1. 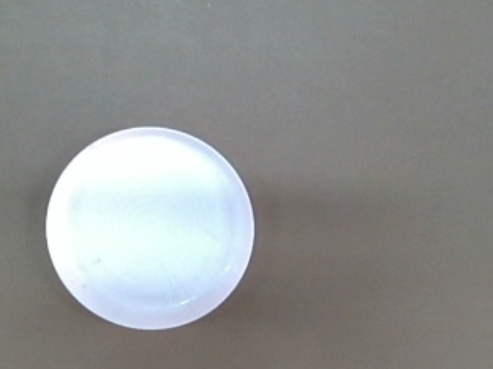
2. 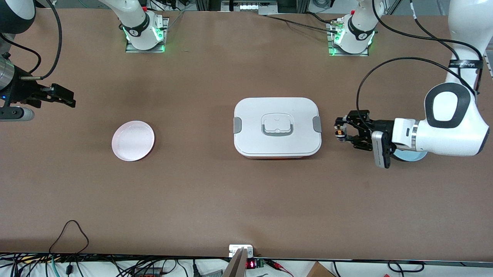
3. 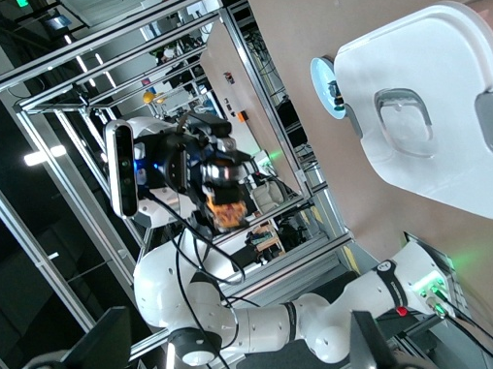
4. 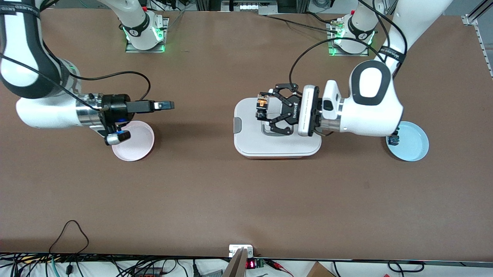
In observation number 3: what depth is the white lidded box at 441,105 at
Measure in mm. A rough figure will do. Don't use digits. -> Three hundred eighty-six millimetres
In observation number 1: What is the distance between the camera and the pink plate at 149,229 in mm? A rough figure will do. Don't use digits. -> Five hundred forty-eight millimetres
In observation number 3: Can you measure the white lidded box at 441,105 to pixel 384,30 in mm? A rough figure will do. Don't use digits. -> One hundred fourteen millimetres
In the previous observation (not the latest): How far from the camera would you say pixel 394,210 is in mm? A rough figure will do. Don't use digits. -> One thousand fifty-seven millimetres
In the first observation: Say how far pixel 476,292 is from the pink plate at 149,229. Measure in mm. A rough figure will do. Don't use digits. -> Three hundred sixteen millimetres
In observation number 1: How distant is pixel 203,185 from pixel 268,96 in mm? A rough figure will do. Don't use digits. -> Ninety-six millimetres
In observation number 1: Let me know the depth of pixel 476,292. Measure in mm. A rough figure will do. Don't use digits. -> Five hundred ninety-four millimetres
